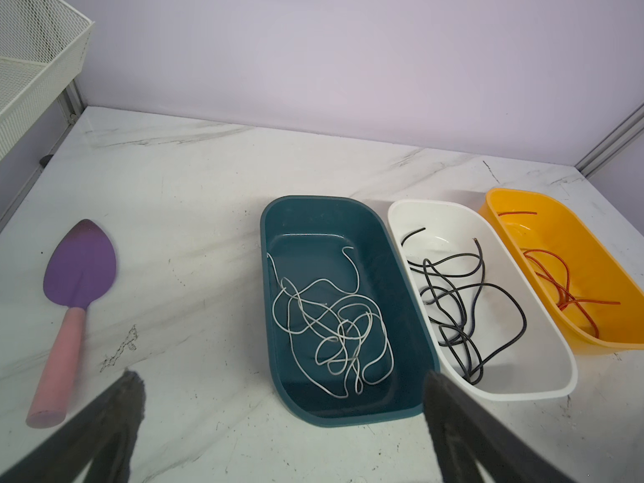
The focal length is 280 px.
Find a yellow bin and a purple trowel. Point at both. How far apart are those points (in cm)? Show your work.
Yellow bin: pixel (528, 234), depth ~ 50.5 cm
Purple trowel: pixel (82, 265), depth ~ 32.5 cm
Offset across the image ~ 67.3 cm
Depth offset = 50.5 - 32.5 = 18.0 cm
Distance = sqrt(offset across the image**2 + depth offset**2) = sqrt(67.3**2 + 18.0**2) = 69.7 cm
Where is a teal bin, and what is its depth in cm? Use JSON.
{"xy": [309, 225], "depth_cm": 40.2}
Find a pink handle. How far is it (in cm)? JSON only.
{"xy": [54, 390], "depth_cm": 23.1}
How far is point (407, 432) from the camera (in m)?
0.29
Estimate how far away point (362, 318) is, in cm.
34.8
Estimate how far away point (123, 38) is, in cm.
47.7
